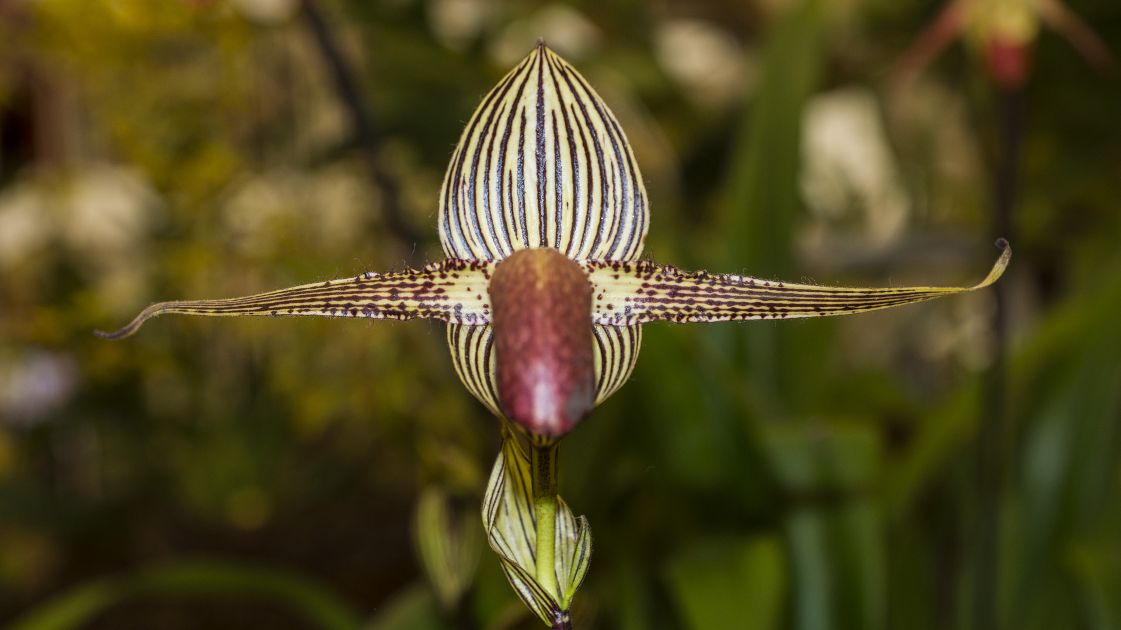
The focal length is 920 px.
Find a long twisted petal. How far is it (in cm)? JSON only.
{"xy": [738, 296], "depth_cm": 25.1}
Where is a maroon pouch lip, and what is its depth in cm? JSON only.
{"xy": [544, 342], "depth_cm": 21.7}
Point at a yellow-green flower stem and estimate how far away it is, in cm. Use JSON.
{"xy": [545, 514], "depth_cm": 24.1}
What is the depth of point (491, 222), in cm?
26.4
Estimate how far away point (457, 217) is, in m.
0.26
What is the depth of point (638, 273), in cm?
25.7
